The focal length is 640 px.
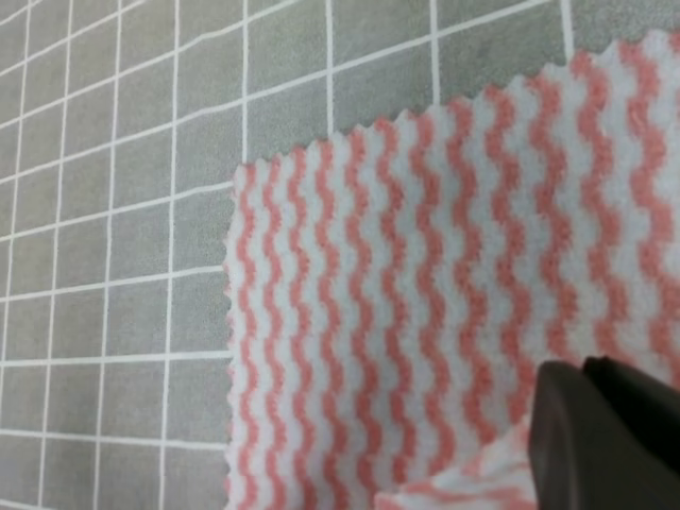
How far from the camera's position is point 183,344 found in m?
0.30

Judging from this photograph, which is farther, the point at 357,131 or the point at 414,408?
the point at 357,131

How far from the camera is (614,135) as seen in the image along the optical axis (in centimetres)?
20.2

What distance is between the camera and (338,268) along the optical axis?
0.839ft

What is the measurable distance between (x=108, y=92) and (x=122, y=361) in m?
0.15

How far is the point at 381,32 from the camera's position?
0.26 metres

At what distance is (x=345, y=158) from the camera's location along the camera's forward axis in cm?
26.0

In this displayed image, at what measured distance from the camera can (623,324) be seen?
0.19 m

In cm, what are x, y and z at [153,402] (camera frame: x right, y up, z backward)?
(-8.3, -6.1, -30.9)

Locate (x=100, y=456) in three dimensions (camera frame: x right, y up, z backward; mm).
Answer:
(-114, -92, -326)

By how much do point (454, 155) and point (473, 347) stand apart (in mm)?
69

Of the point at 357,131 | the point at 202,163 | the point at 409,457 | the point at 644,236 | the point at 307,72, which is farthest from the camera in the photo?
the point at 202,163

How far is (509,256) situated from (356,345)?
0.07 metres

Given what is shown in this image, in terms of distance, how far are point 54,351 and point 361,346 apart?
0.20 m

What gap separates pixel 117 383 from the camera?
12.85 inches

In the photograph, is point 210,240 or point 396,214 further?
point 210,240

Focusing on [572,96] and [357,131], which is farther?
[357,131]

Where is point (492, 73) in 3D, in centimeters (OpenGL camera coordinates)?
(5.8, 7.1, -23.0)

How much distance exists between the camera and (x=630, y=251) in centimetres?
19.5

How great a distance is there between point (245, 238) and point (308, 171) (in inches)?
1.67

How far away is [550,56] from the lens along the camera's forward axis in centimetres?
21.9

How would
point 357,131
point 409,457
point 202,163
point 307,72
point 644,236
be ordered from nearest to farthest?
point 644,236
point 409,457
point 357,131
point 307,72
point 202,163

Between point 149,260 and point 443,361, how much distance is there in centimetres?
16.8
